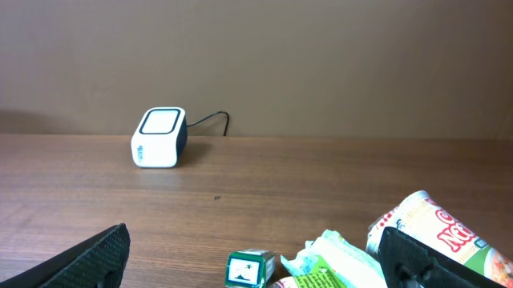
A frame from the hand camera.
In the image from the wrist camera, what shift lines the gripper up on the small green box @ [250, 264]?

Roughly 0.3 cm left and 10.3 cm down.

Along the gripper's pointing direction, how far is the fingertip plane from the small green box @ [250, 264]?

Around 7.7 cm forward.

